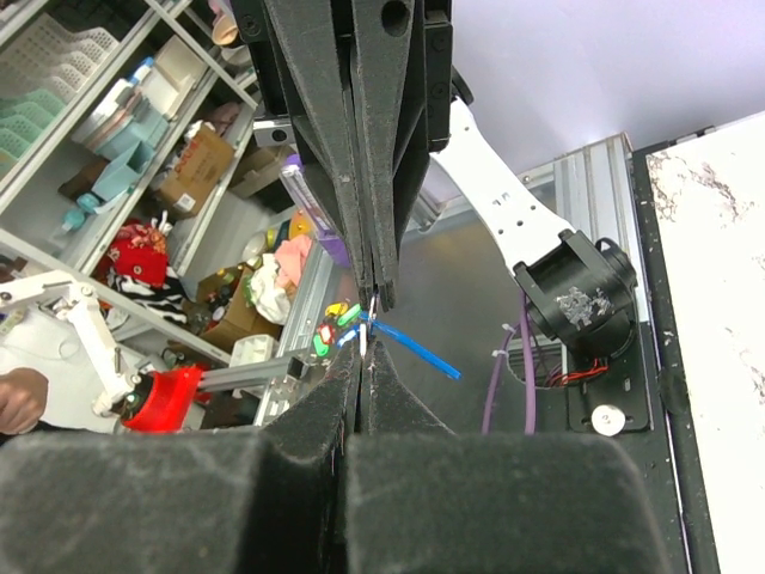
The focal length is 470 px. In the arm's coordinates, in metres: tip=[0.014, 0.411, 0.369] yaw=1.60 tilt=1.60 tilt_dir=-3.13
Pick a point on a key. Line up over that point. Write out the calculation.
Key: pixel (362, 344)
Spot straight below the gripper: (639, 563)
Gap right in the picture ≈ 0.004 m
Gap up in the picture ≈ -0.003 m
Picture right, in the arm's axes = (cos(yaw), sin(yaw)) = (cos(1.60), sin(1.60)) = (-0.029, 1.000)
Picture up, in the arm's axes = (-sin(yaw), cos(yaw)) = (-1.000, -0.029)
Move = gap right × picture right + gap up × picture up = 0.004 × (-0.029, 1.000) + (-0.003) × (-1.000, -0.029) = (0.003, 0.004) m
Goal = tip + move = (0.014, 0.411) + (0.003, 0.004) = (0.017, 0.415) m
Distance to move = √(0.003² + 0.004²) = 0.005 m
Lined up before moving (within 0.02 m)? 0.005 < 0.02, so yes
